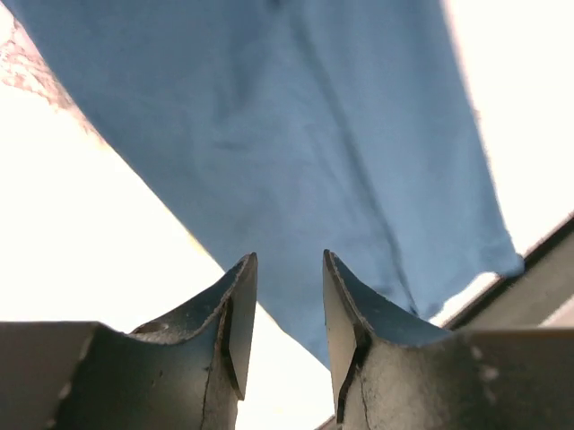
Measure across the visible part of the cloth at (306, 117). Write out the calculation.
Real size ~ 24.8 cm
Edge pixels: (150, 188), (452, 52)
Apparent size = sqrt((452 - 150)**2 + (188 - 52)**2) = 331 px
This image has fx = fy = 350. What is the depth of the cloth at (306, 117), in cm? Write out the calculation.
Distance = focal length * real size / apparent size = 350 * 24.8 / 331 = 26.2 cm
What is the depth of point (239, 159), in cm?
24.3
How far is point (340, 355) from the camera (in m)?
0.090
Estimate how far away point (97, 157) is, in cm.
21.4
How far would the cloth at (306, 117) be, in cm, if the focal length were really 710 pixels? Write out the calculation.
Distance = focal length * real size / apparent size = 710 * 24.8 / 331 = 53.2 cm
